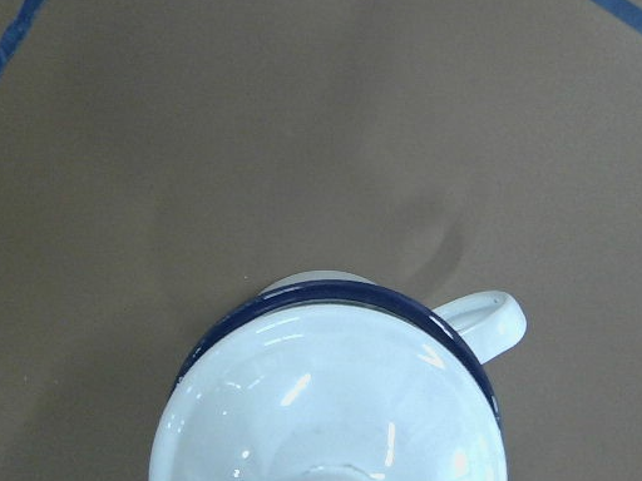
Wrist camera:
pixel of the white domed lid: (x=321, y=421)
